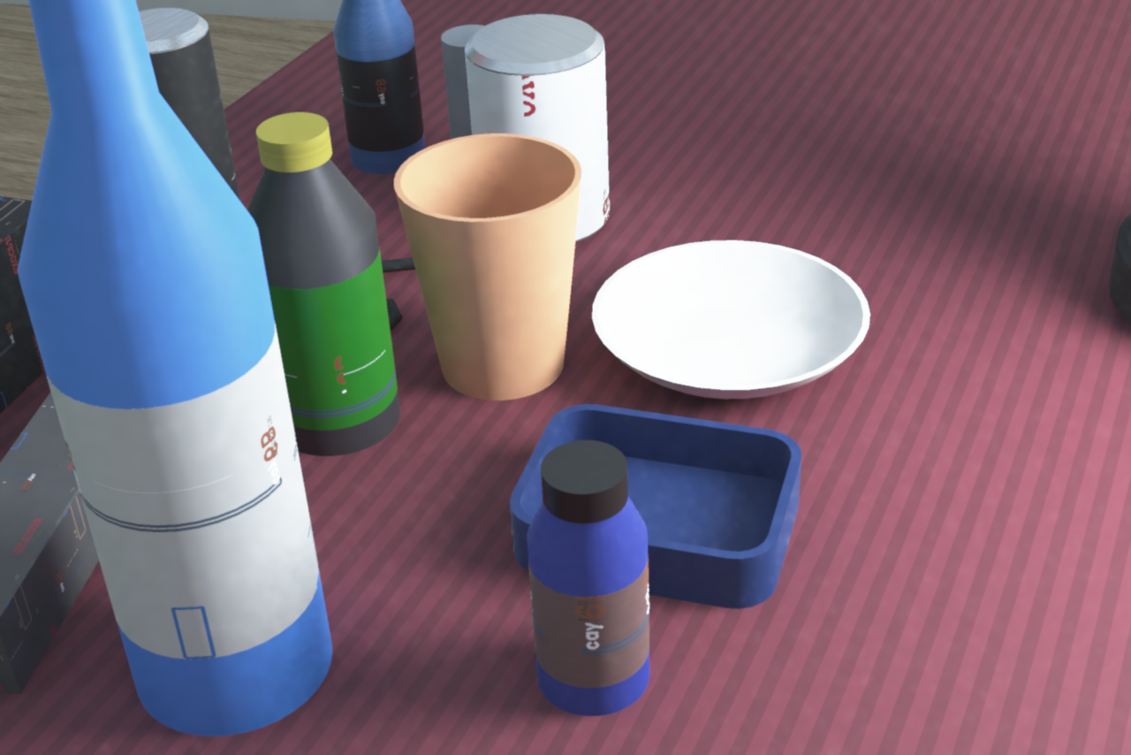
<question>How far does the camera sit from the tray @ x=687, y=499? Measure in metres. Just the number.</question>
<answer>0.669</answer>
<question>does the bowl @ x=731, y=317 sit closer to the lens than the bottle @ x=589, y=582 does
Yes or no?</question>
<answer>no</answer>
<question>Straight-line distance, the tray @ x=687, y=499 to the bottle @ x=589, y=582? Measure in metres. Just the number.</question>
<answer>0.142</answer>
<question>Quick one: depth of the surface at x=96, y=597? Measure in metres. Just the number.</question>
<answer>0.638</answer>
